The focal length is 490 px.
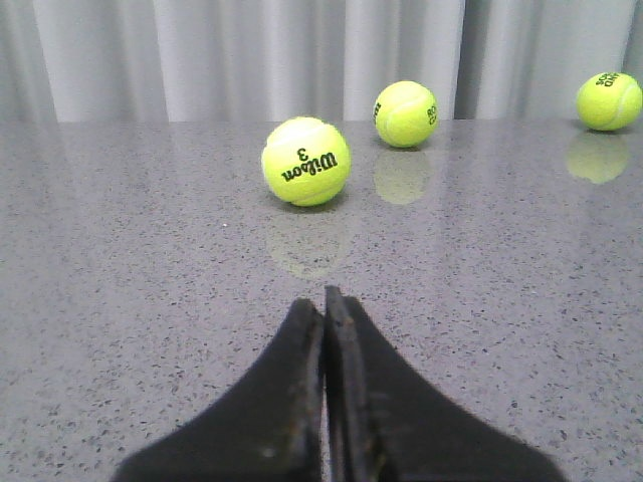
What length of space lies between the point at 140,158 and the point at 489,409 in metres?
0.438

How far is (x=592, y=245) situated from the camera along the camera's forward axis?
0.323 metres

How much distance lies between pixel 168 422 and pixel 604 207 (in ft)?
1.112

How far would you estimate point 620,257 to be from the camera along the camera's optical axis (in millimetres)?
308

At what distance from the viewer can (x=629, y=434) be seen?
0.617ft

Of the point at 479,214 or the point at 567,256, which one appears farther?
the point at 479,214

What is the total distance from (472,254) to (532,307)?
0.061 meters

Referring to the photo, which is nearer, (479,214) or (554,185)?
(479,214)

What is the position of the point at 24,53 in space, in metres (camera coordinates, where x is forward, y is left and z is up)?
(0.632, 0.379, 0.210)

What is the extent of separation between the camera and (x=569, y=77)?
0.645 metres

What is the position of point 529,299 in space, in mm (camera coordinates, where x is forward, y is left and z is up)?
(270, -113, -44)

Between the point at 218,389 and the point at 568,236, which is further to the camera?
the point at 568,236

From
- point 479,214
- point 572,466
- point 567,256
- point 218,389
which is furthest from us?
point 479,214

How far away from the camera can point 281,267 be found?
0.308 m

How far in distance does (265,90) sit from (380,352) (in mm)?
596

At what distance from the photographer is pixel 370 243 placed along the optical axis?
1.099 ft

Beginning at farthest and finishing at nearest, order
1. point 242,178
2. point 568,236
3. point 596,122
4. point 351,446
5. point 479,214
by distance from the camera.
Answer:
point 596,122, point 242,178, point 479,214, point 568,236, point 351,446

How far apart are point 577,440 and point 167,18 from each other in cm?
59.5

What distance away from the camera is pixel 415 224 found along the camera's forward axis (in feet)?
1.179

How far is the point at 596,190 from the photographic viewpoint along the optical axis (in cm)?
40.7

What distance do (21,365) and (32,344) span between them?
1.5 cm

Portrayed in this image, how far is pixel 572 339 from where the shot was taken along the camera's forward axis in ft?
0.784

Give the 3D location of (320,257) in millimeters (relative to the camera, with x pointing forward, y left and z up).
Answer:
(318, 1, -25)
